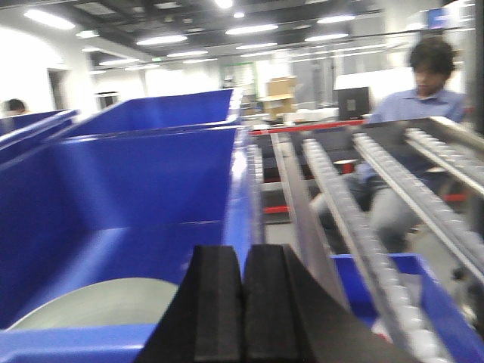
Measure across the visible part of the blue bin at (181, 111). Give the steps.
Physical size ~ 33.1 cm
Edge pixels: (83, 122), (239, 105)
Size in the image = sqrt((239 - 83)**2 + (122 - 105)**2) = 157 px
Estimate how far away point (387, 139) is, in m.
1.13
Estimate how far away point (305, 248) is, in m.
0.56
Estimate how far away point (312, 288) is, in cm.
9.6
